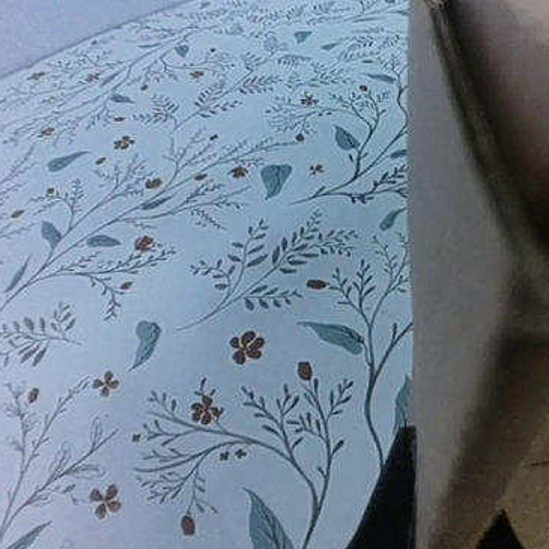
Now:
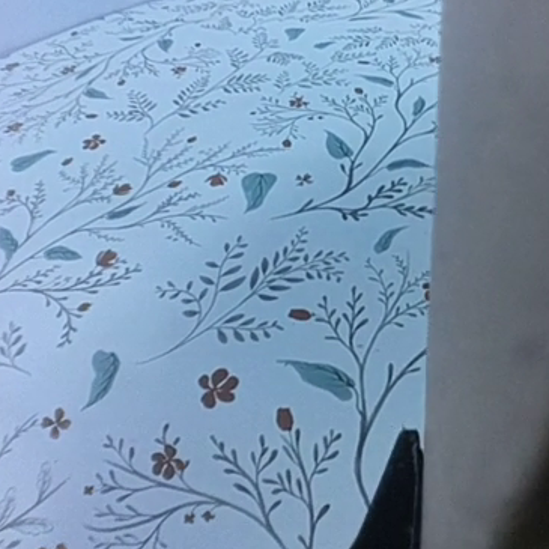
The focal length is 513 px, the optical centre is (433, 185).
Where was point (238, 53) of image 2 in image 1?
[251, 56]
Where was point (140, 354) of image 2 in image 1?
[178, 322]
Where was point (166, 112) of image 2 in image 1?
[188, 113]
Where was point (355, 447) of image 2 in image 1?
[365, 392]
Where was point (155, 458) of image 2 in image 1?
[194, 407]
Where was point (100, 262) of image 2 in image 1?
[138, 247]
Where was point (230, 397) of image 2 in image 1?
[258, 355]
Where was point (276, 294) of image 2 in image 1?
[294, 267]
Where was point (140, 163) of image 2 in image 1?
[168, 159]
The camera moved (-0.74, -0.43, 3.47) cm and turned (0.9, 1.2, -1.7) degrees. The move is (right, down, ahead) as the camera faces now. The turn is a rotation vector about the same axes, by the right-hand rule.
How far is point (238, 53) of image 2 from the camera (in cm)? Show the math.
In image 1: (251, 56)
Lens distortion: too large to triangulate
Depth ≈ 39.7 cm
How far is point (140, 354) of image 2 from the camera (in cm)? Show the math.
In image 1: (178, 322)
Lens distortion: too large to triangulate
Depth ≈ 17.7 cm
